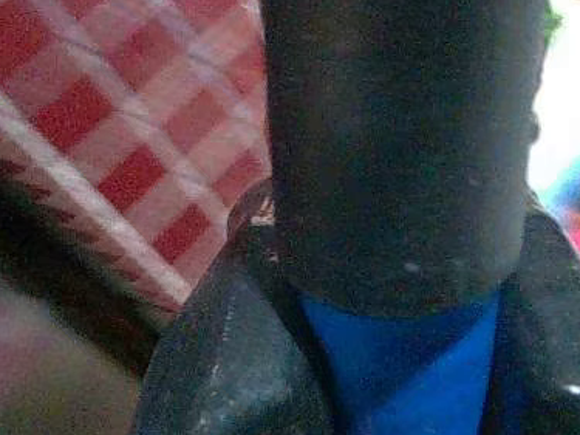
> What distance is the point at x=178, y=19 from the camera at? Measure in inches. Digits only.
13.6
> Which is nearer to the camera, would you say: the point at x=515, y=296 or the point at x=174, y=85?
point at x=515, y=296
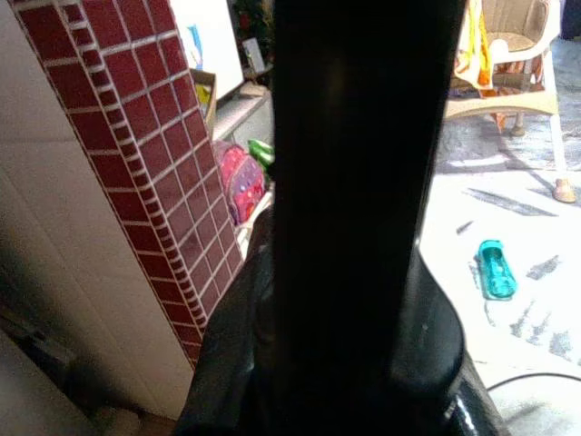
> What distance is the point at x=166, y=101 from the camera at? Measure in inches. Digits only.
19.4
> Which is nearer to the camera, would you say: the point at x=93, y=76 or the point at x=161, y=82?
point at x=93, y=76
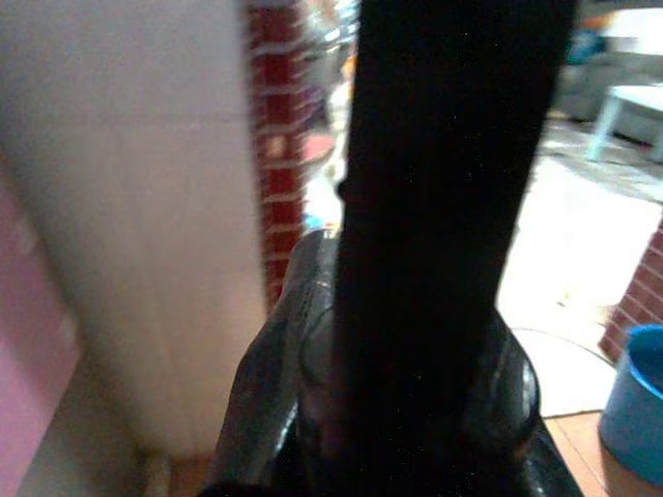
> What distance is the point at x=286, y=162 from the camera at? Measure in inches. Digits only.
24.2
> Which is nearer to the camera, would you say: the point at x=248, y=209 or the point at x=78, y=42?
point at x=78, y=42
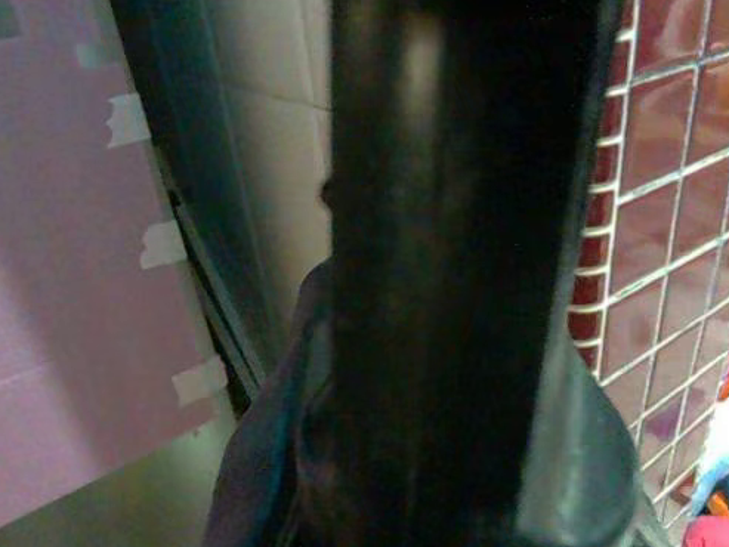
> What distance is the point at x=709, y=73 from the camera at? Measure in inches. Digits only.
10.6
> Which is nearer to the camera, would you say: the point at x=19, y=467 or the point at x=209, y=534?
point at x=209, y=534
